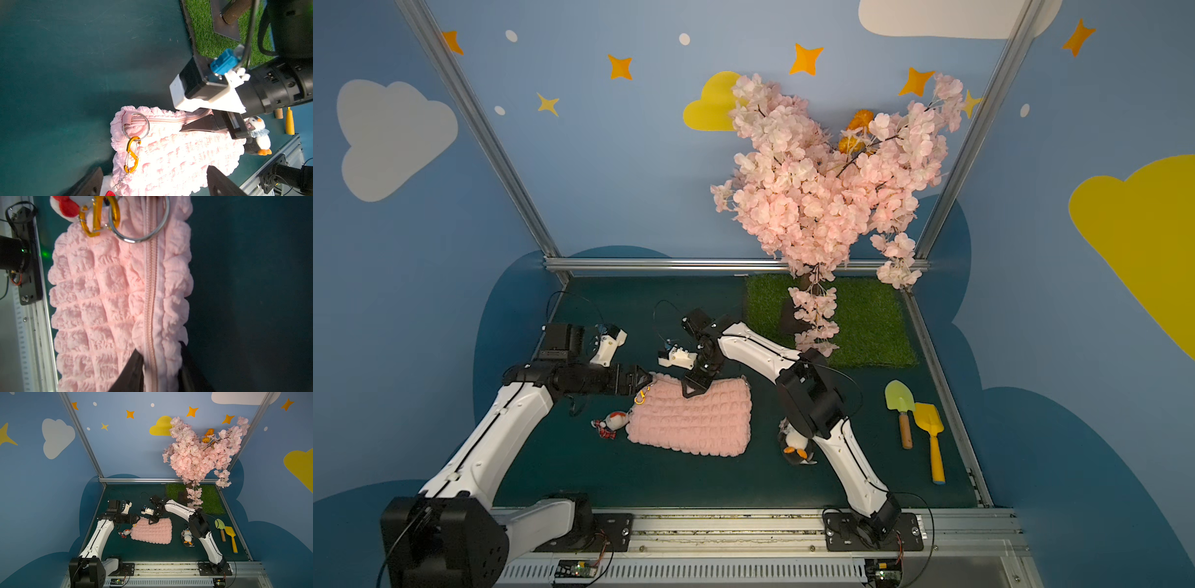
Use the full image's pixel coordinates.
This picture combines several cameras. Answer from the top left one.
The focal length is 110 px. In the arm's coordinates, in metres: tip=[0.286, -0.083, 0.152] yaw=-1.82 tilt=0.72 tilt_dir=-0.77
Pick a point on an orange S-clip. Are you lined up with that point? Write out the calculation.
Orange S-clip: at (132, 154)
Going straight down, the gripper lands at: (134, 147)
Gap right in the image ~ -0.003 m
Gap up in the image ~ -0.008 m
Image right, in the arm's axes = (cos(yaw), sin(yaw)) = (cos(-1.82), sin(-1.82)) = (-0.247, -0.969)
Image up, in the arm's axes = (-sin(yaw), cos(yaw)) = (0.969, -0.247)
Move = gap right * image right + gap up * image up = -0.003 * (-0.247, -0.969) + (-0.008) * (0.969, -0.247) = (-0.007, 0.005) m
New position = tip + move = (0.286, -0.083) + (-0.007, 0.005) = (0.279, -0.078) m
Length of the move = sqrt((-0.007)**2 + 0.005**2) = 0.009 m
Lined up (within 0.02 m)? 0.009 < 0.02, so yes
